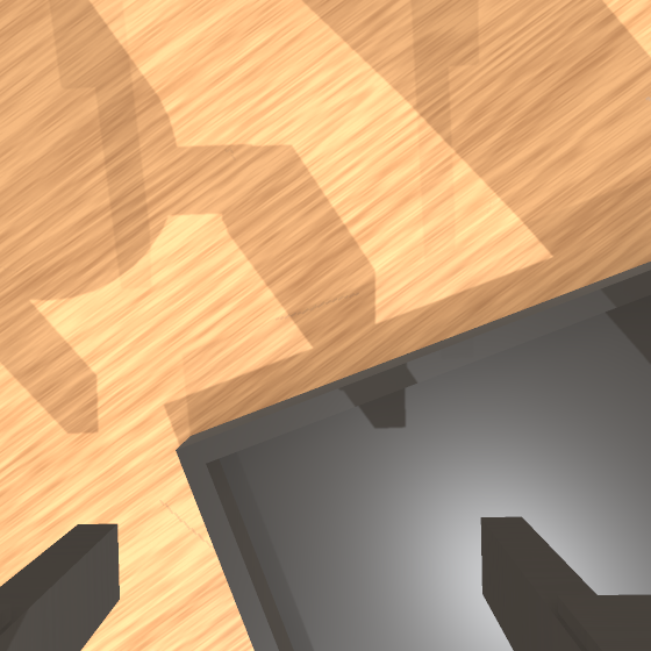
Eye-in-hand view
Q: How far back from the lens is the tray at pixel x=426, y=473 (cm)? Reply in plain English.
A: From the viewpoint of this photo, the tray at pixel x=426, y=473 is 18.1 centimeters away.
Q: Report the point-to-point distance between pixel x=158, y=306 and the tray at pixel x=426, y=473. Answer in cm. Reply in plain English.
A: The distance separating pixel x=158, y=306 and the tray at pixel x=426, y=473 is roughly 11.6 centimeters.
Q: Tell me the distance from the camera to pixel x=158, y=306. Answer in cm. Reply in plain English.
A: The depth of pixel x=158, y=306 is 18.1 centimeters.
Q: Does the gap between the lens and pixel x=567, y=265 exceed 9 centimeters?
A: Yes.
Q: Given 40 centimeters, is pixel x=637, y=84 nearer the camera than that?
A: Yes.
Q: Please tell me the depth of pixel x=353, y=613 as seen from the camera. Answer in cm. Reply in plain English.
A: Judging by eye, pixel x=353, y=613 is 18.3 centimeters from the camera.
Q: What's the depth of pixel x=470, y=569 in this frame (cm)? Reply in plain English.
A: In this image, the depth of pixel x=470, y=569 is roughly 18.3 centimeters.
